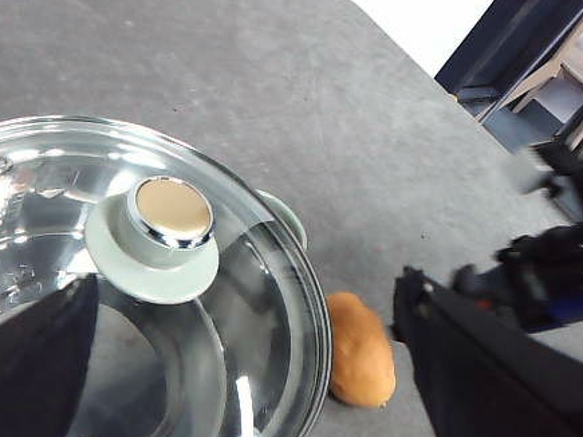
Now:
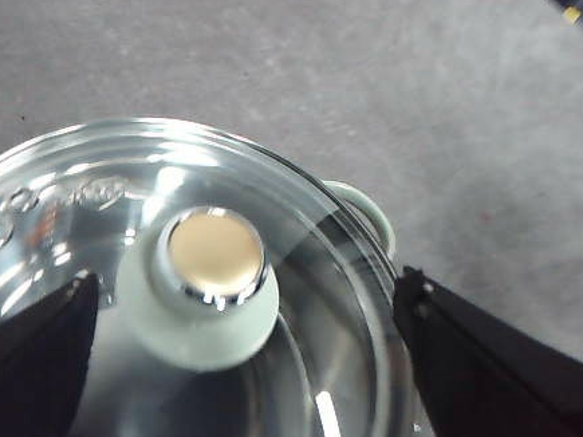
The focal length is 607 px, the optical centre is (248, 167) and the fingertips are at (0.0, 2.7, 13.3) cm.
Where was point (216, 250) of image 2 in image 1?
[174, 206]
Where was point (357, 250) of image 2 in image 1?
[285, 258]
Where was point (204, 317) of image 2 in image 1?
[157, 263]
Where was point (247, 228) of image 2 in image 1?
[199, 196]
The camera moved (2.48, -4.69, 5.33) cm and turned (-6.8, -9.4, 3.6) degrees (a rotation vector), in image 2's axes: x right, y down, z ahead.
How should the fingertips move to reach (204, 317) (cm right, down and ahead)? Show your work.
In image 1: (157, 263)
Lens distortion: small
Without the rotation = (157, 263) rotated by (6.8, 9.4, -3.6) degrees = (262, 192)
Parallax in y = 192 - 317 = -125 px
Pixels from centre = 192 - 167 = 25 px
Depth = (focal length * move down - pixels from centre * move ahead) / parallax = (607 * (-4.69) - 25 * 5.33) / (-125) = (-2846.83 - 133.25) / (-125) = -2980.08 / (-125) = 23.8 cm
Right of the camera = (x - centre x) * depth / focal length = (204 - 248) * 23.8 / 607 = -1.7 cm
Down from the camera = (y - centre y) * depth / focal length = (317 - 167) * 23.8 / 607 = 5.9 cm
From the fingertips = (right, down, depth) - fingertips = (-1.7, 5.9, 23.8) - (0.0, 2.7, 13.3) = (-1.7, 3.2, 10.5) cm
Would the fingertips close on that exact spot? no
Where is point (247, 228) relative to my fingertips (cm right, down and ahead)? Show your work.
In image 1: (199, 196)
Lens distortion: small
Without the rotation = (199, 196) rotated by (6.8, 9.4, -3.6) degrees = (299, 124)
Parallax in y = 124 - 228 = -104 px
Pixels from centre = 124 - 167 = -43 px
Depth = (focal length * move down - pixels from centre * move ahead) / parallax = (607 * (-4.69) - (-43) * 5.33) / (-104) = (-2846.83 - (-229.19)) / (-104) = -2617.64 / (-104) = 25.2 cm
Right of the camera = (x - centre x) * depth / focal length = (247 - 248) * 25.2 / 607 = 0.0 cm
Down from the camera = (y - centre y) * depth / focal length = (228 - 167) * 25.2 / 607 = 2.5 cm
From the fingertips = (right, down, depth) - fingertips = (0.0, 2.5, 25.2) - (0.0, 2.7, 13.3) = (0.0, -0.2, 11.9) cm
Would the fingertips close on that exact spot? no
